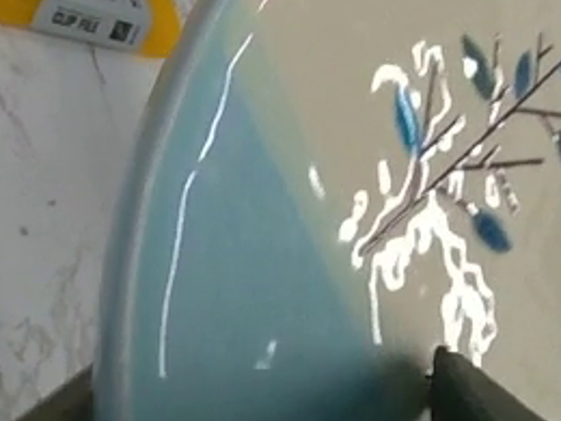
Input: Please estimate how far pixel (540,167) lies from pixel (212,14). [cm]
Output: ~9.4 cm
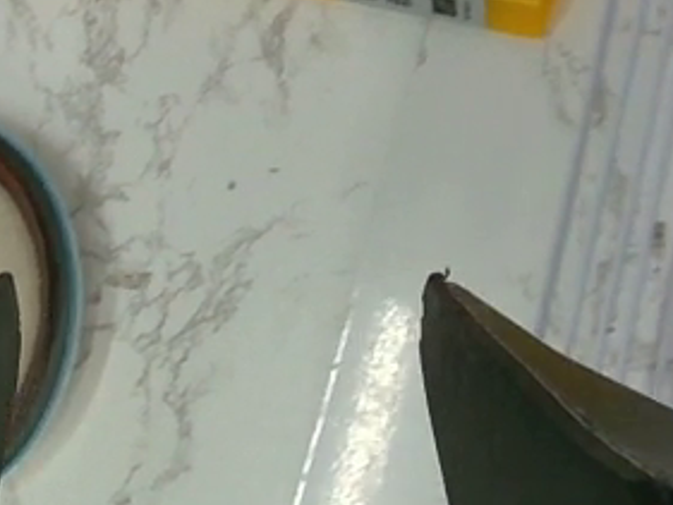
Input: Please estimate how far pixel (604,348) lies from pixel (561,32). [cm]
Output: ~12.7 cm
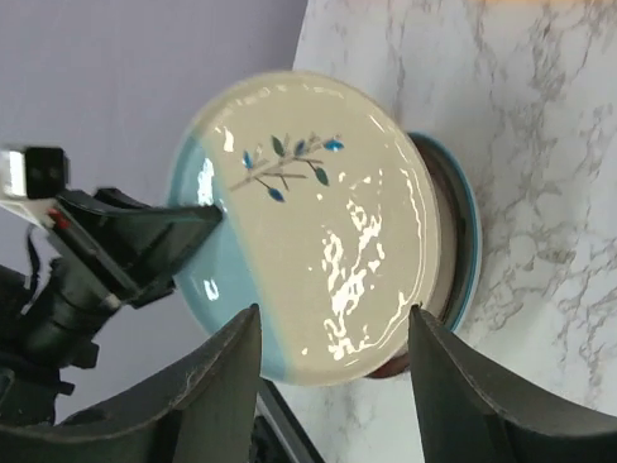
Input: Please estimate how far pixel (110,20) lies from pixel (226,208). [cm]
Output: ~39.7 cm
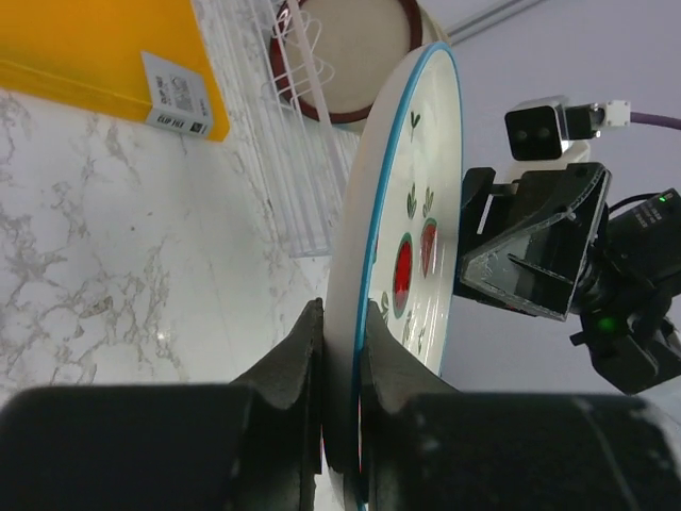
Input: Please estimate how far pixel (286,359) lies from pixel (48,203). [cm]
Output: ~28.3 cm
